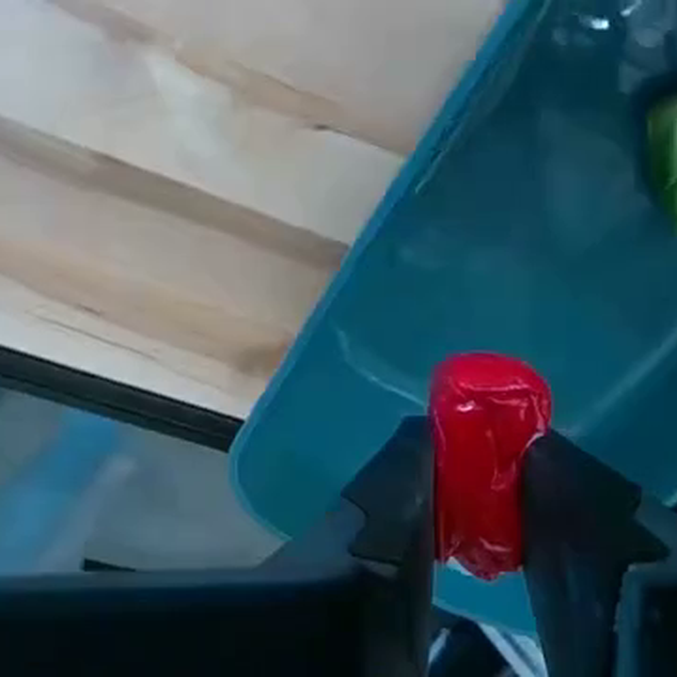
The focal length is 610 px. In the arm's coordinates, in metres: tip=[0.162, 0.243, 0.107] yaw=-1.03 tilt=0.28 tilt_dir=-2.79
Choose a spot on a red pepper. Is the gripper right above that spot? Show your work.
Red pepper: pixel (488, 403)
Spot straight below the gripper: (485, 444)
Gap right in the image ≈ -0.001 m
Gap up in the image ≈ 0.018 m
Image right, in the arm's axes = (cos(yaw), sin(yaw)) = (cos(-1.03), sin(-1.03)) = (0.515, -0.857)
Image up, in the arm's axes = (-sin(yaw), cos(yaw)) = (0.857, 0.515)
Move = gap right * image right + gap up * image up = -0.001 * (0.515, -0.857) + 0.018 * (0.857, 0.515) = (0.015, 0.010) m
Target = tip + move = (0.162, 0.243) + (0.015, 0.010) = (0.177, 0.253) m
Distance to move = sqrt(0.015^2 + 0.010^2) = 0.018 m
Lined up (within 0.02 m)? 0.018 < 0.02, so yes
